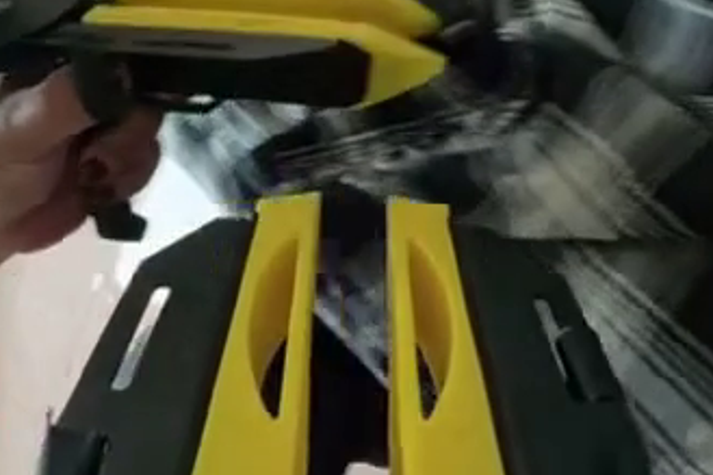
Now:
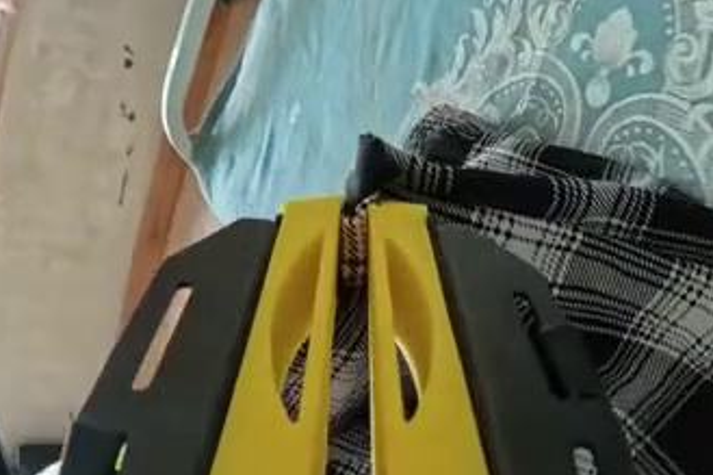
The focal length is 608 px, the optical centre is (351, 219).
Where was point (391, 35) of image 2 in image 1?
out of view
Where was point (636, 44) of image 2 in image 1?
out of view
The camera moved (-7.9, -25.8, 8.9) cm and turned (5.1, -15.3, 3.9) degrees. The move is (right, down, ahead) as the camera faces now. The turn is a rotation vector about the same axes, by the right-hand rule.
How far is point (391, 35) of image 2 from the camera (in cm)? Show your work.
Same point in image 1: out of view, so can't triangulate
Estimated depth ≈ 63.0 cm
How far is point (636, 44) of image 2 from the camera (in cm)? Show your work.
Same point in image 1: out of view, so can't triangulate
Estimated depth ≈ 37.0 cm
